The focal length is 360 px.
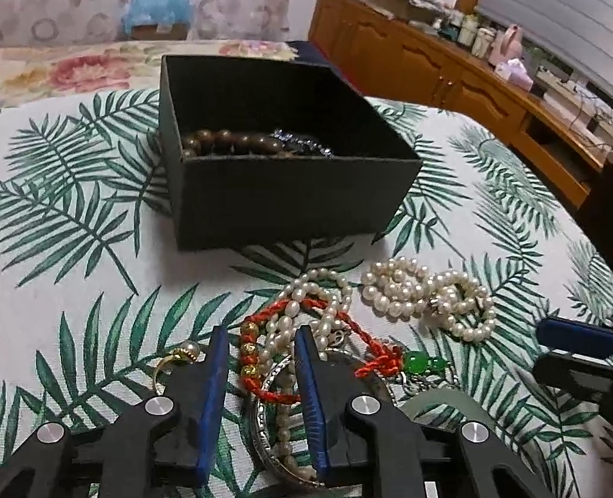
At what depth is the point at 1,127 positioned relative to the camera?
0.639 feet

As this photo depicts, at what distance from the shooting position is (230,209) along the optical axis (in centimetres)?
16.1

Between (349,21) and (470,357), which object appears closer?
(470,357)

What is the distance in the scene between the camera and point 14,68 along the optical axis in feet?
2.500

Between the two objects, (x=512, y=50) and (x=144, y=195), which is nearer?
(x=144, y=195)

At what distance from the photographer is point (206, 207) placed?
0.154 metres

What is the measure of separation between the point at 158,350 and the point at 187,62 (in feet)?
0.600

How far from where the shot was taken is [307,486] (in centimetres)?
11.0

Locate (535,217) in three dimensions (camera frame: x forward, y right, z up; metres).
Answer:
(0.323, 0.241, 0.032)

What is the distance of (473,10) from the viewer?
153.9cm

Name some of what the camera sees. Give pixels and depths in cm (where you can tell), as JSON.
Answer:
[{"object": "red cord bracelet", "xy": [248, 352]}, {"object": "leaf-print cloth", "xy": [27, 258], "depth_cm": 14.0}, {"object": "silver bangle", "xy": [269, 428]}, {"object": "white pearl necklace", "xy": [428, 293]}, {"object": "wooden cabinet", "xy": [439, 64], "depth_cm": 136.8}, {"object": "black open box", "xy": [293, 199], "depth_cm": 17.1}]

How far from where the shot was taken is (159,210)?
187 millimetres

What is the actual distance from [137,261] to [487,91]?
1470 millimetres

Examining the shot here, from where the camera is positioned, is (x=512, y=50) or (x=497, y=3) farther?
(x=497, y=3)

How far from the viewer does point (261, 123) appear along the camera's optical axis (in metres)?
0.263

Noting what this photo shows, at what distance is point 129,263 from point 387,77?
177.0cm

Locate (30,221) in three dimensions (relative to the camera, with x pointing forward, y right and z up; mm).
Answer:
(155, -149, 15)

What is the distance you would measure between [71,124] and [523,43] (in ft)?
6.271
